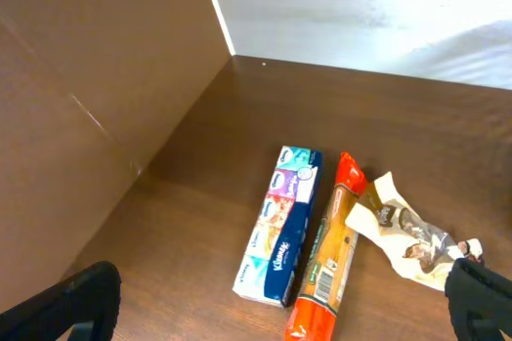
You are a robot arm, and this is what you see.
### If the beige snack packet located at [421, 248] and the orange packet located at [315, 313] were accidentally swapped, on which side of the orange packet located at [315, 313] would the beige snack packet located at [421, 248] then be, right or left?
Left

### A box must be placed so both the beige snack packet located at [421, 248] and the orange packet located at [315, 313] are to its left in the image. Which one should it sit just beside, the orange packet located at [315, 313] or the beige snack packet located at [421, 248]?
The beige snack packet

